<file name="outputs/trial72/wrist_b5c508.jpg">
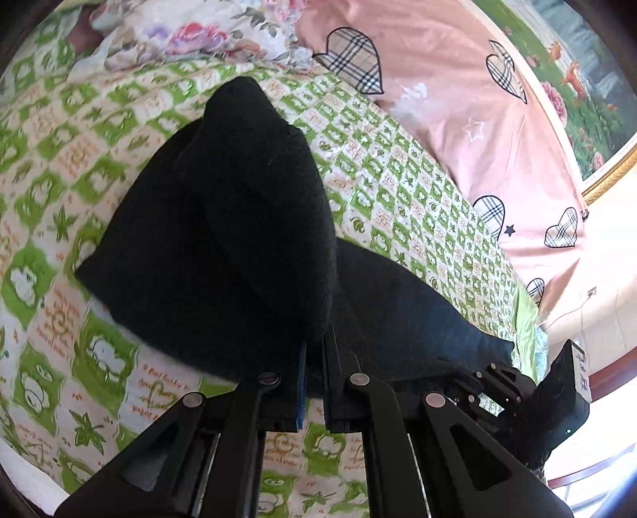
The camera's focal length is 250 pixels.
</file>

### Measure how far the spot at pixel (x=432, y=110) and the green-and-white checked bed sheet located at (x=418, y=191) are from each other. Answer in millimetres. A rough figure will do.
Roughly 211 mm

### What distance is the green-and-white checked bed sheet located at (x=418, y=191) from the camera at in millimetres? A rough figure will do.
Roughly 433 mm

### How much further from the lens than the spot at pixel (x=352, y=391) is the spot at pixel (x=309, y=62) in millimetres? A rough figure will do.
Roughly 311 mm

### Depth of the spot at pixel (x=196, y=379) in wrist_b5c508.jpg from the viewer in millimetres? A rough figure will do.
Roughly 122 mm

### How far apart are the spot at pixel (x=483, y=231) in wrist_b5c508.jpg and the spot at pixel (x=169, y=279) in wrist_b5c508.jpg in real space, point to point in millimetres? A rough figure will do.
Roughly 715 mm

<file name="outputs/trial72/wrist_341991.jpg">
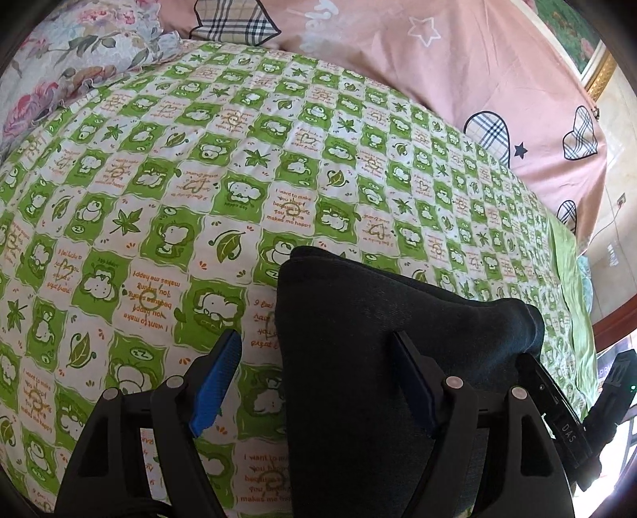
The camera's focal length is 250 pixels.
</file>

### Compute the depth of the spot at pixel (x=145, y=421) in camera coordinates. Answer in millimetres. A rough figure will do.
Roughly 57 mm

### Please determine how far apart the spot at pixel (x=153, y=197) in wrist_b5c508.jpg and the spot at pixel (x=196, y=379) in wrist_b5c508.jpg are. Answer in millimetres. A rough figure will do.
Roughly 117 mm

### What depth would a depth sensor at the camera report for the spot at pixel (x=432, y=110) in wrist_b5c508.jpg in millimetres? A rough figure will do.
Roughly 419 mm

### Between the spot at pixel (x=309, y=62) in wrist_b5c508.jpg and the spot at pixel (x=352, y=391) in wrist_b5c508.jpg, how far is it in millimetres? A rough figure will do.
Roughly 569 mm

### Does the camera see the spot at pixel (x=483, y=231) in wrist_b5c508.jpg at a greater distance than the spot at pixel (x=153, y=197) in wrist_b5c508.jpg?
Yes

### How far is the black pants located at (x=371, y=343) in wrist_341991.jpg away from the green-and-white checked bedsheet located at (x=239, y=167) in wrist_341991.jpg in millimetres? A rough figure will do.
Roughly 171 mm

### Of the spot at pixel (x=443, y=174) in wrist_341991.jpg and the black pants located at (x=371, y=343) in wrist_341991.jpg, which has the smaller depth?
The black pants located at (x=371, y=343) in wrist_341991.jpg

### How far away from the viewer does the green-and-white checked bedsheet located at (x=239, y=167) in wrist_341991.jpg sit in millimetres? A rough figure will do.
Roughly 191 mm

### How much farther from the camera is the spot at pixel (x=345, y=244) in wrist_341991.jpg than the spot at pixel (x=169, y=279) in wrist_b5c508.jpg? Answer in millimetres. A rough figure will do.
73 mm

